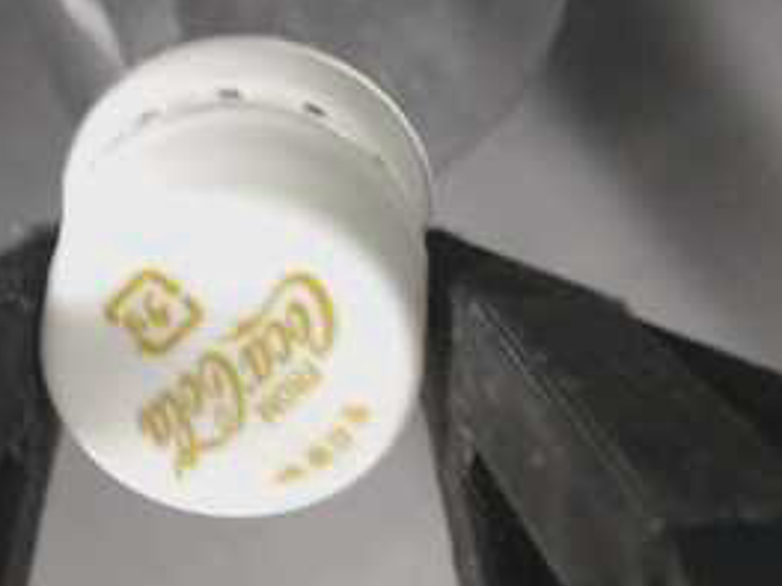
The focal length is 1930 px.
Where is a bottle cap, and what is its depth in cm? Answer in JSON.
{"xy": [233, 290], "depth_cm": 15.4}
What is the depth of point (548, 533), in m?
0.11
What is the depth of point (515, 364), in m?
0.12
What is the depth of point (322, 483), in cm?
16.2
